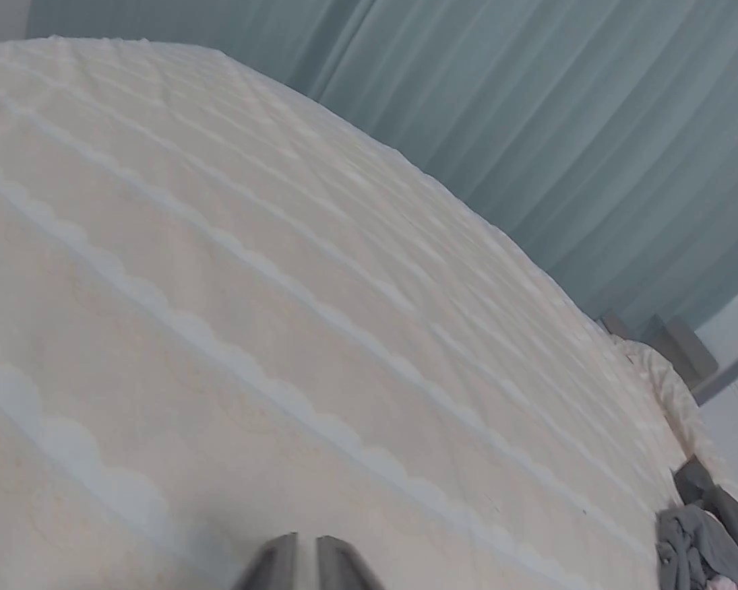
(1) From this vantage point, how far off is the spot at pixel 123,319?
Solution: 12.8 cm
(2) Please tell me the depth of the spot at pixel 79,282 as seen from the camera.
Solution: 12.5 cm
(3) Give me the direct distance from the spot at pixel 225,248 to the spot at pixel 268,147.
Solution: 23.7 cm
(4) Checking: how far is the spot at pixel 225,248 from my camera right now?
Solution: 20.5 cm
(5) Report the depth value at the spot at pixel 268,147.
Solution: 39.1 cm
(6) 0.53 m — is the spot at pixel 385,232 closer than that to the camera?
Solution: yes
